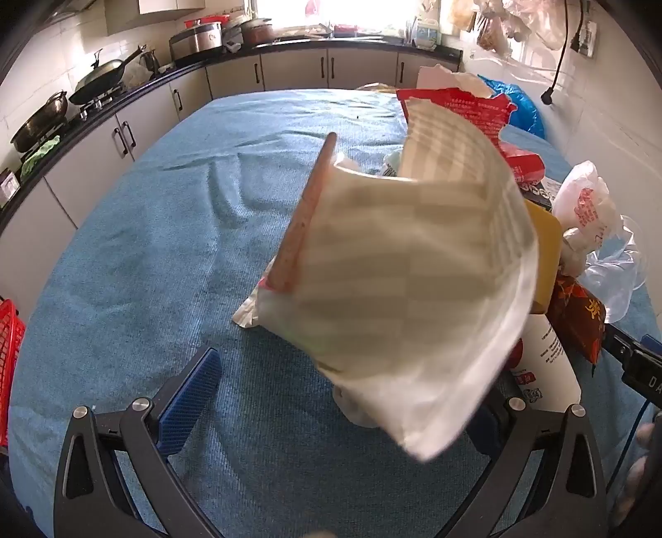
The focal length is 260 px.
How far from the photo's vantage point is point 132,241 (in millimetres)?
155

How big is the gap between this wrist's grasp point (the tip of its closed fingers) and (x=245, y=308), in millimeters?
46

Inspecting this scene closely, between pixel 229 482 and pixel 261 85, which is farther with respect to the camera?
pixel 261 85

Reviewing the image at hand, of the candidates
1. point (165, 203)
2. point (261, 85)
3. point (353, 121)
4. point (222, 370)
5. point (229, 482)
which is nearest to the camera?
point (229, 482)

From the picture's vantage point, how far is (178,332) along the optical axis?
0.378 ft

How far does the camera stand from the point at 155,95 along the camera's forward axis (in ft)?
2.344

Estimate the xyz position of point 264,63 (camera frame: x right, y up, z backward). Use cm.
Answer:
(-35.0, 114.7, -98.9)

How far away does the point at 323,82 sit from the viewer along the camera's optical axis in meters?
1.076

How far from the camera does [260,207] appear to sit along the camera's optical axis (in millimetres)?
171

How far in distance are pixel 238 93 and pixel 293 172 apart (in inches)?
56.78

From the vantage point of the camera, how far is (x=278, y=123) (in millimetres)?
266

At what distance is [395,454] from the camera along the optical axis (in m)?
0.084

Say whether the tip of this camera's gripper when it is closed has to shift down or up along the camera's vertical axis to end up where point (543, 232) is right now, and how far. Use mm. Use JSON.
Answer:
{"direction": "up", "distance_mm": 49}

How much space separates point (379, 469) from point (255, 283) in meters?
0.110

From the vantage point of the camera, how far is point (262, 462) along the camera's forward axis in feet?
0.269

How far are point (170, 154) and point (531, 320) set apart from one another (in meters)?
0.360

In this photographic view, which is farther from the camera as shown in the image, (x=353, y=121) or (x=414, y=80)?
(x=414, y=80)

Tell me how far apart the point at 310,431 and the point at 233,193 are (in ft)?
0.560

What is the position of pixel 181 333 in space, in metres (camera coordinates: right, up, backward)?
(-0.078, -0.031, -0.115)

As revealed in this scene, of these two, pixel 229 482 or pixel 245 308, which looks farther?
pixel 245 308

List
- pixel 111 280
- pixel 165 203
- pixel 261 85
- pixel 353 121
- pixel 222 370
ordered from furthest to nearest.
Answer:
pixel 261 85 → pixel 353 121 → pixel 165 203 → pixel 111 280 → pixel 222 370

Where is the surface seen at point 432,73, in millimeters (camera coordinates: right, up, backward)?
(58, 113, -100)

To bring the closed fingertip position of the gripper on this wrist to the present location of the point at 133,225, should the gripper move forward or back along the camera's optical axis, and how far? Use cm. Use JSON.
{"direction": "forward", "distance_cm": 3.5}

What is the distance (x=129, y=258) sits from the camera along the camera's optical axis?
0.475 ft

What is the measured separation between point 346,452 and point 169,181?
0.258m

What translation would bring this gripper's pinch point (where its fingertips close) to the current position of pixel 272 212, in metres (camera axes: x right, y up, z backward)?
(-0.039, 0.078, -0.036)
